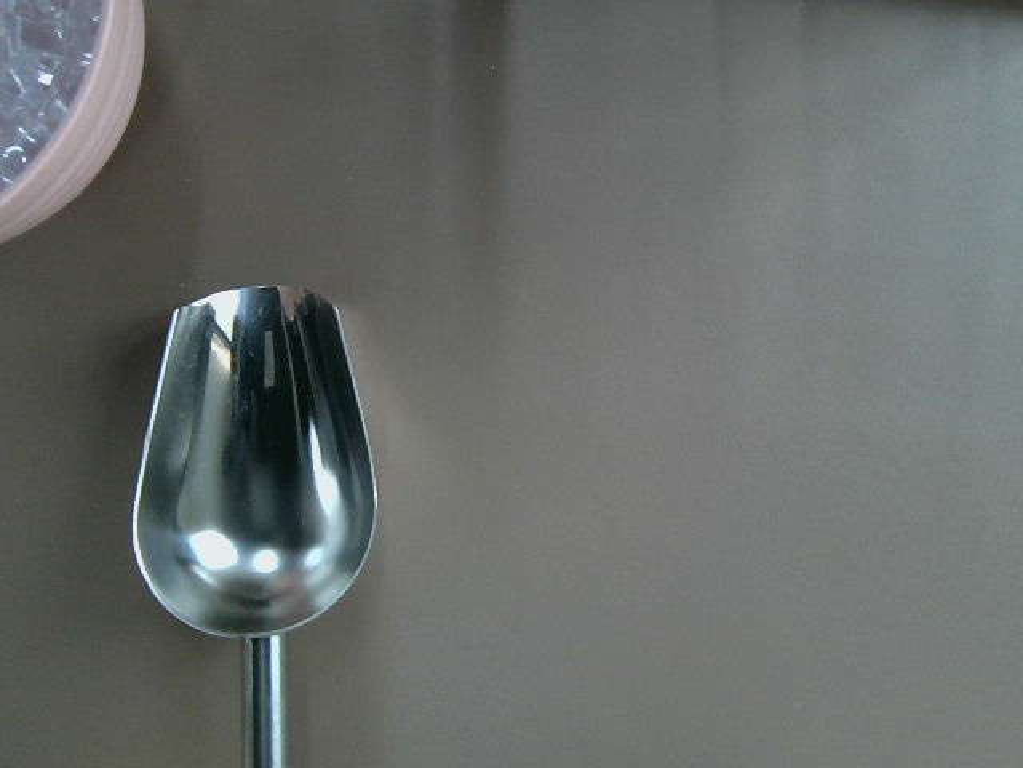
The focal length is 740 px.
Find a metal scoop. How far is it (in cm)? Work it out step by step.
Location: (256, 463)
Edges: (134, 500), (369, 547)
Size in the image = sqrt((369 - 134)**2 + (547 - 500)**2) = 240 px
True size ~ 9.7 cm
Distance from the camera = focal length * true size / size in the image = 740 * 9.7 / 240 = 29.9 cm
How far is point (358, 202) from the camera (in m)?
0.335
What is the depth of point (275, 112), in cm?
33.2
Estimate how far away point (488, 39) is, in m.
0.337
